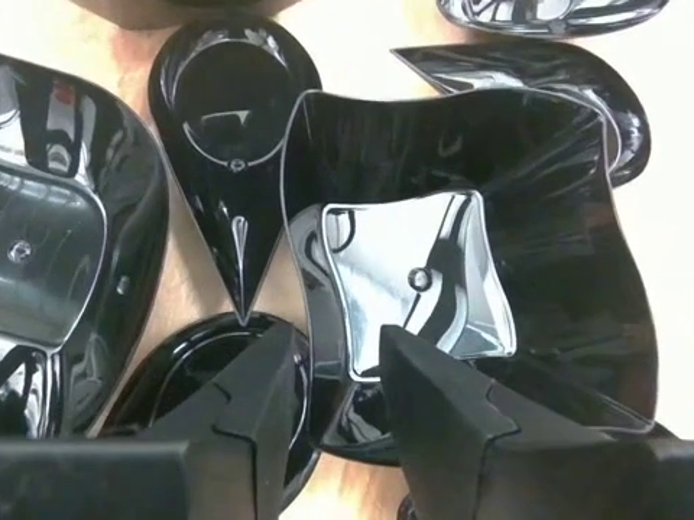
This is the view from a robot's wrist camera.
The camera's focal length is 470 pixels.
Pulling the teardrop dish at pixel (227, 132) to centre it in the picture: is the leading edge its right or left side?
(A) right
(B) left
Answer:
(A)
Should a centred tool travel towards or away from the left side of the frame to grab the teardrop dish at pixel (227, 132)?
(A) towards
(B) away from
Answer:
(A)
